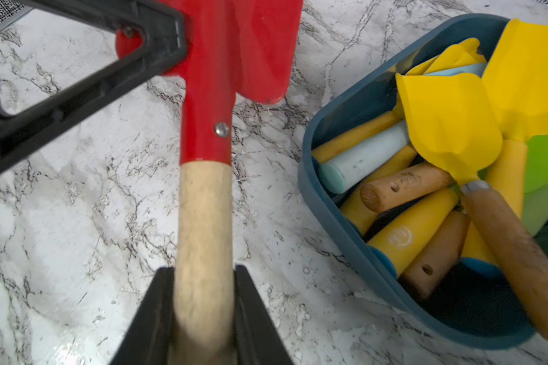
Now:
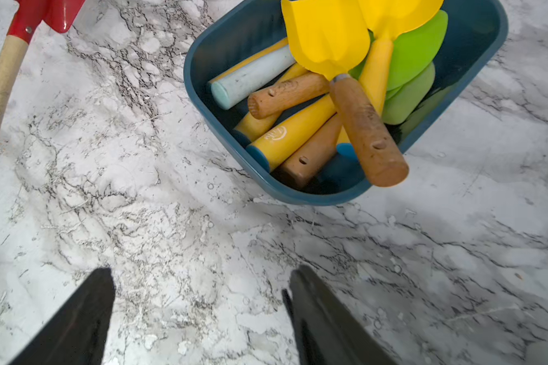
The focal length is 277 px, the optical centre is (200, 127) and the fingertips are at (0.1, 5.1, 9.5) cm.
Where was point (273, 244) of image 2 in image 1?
[379, 351]
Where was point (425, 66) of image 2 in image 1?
out of view
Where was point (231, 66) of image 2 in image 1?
[332, 137]
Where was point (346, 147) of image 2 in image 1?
[478, 264]
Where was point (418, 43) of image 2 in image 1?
out of view
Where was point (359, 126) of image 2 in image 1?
[522, 263]
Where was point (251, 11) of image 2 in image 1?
[367, 87]
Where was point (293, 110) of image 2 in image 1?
[408, 204]
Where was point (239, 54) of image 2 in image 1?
[341, 124]
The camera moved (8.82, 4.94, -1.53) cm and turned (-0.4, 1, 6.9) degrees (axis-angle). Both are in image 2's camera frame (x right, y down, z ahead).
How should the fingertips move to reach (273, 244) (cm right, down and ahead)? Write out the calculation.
Same point in image 1: (379, 351)
Lens distortion: small
Without the rotation = (379, 351) rotated by (0.4, -1, -6.9) degrees = (396, 323)
Shift in x = 396 - 273 = 123 px
Pixels from centre = 396 - 200 = 196 px
Depth = (focal length * move right - pixels from centre * move ahead) / shift = (277 * 8.82 - 196 * (-1.53)) / 123 = (2443.14 - (-299.88)) / 123 = 2743.02 / 123 = 22.3 cm
Right of the camera ~ 5.9 cm
Down from the camera ~ 8.8 cm
From the fingertips = (right, down, depth) - fingertips = (5.9, 8.8, 22.3) - (0.1, 5.1, 9.5) = (5.8, 3.7, 12.8) cm
Between the fingers? no
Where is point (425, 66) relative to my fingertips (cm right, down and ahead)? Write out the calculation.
Same point in image 1: out of view, so can't triangulate
Depth ~ 24.4 cm
Right of the camera ~ 19.9 cm
Down from the camera ~ -5.0 cm
From the fingertips = (right, down, depth) - fingertips = (19.9, -5.0, 24.4) - (0.1, 5.1, 9.5) = (19.8, -10.1, 14.9) cm
Between the fingers? no
